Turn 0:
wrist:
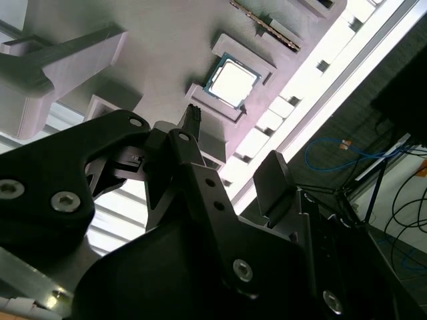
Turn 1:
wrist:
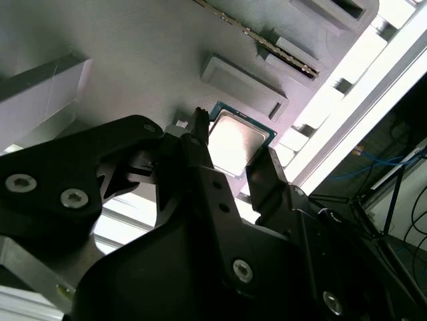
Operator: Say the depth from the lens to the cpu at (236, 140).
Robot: Approximately 15.4 cm
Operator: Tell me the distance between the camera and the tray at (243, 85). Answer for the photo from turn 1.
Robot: Approximately 17.0 cm
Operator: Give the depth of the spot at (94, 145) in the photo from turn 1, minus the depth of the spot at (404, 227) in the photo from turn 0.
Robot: -129.1 cm
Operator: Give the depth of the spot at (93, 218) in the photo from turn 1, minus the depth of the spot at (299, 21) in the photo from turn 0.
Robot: -14.6 cm
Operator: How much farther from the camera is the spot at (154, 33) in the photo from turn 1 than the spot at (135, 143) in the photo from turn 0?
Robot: 5.7 cm
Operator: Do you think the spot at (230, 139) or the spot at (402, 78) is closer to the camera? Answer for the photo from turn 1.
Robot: The spot at (230, 139)
